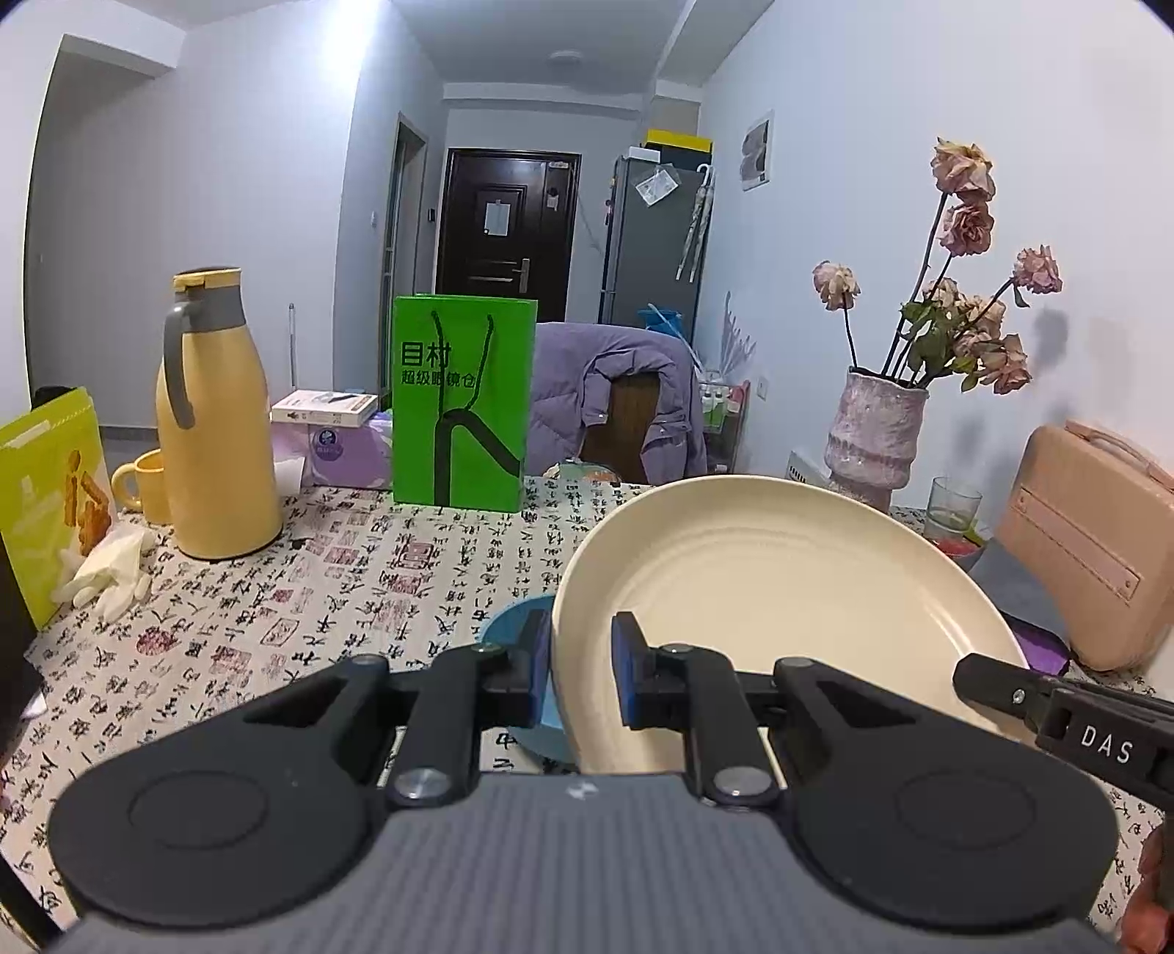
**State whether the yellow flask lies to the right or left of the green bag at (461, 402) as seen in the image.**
Left.

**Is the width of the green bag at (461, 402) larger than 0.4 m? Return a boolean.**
False

